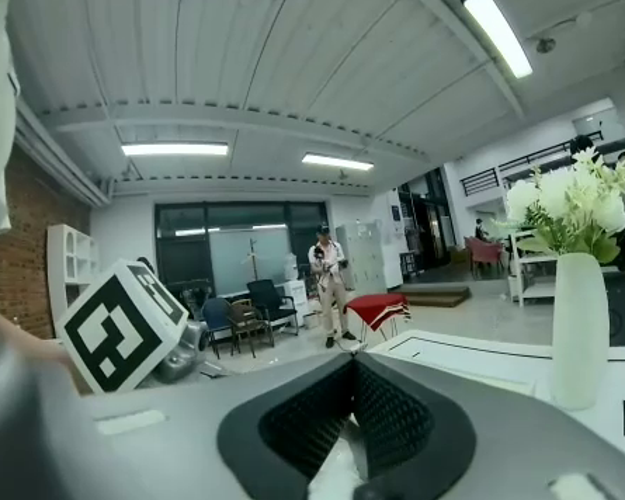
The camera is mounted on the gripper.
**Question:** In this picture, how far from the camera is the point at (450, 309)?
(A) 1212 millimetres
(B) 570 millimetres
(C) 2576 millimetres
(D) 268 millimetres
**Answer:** (C)

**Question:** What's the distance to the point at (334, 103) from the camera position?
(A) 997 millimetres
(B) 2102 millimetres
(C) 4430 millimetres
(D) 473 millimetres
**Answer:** (B)

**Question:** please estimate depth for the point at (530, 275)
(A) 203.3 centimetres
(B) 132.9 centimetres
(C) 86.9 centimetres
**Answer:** (A)

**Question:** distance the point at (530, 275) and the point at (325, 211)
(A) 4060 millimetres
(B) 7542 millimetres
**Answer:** (A)

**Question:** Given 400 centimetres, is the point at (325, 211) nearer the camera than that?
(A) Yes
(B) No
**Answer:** (B)

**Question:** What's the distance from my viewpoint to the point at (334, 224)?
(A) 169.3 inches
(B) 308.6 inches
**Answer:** (A)

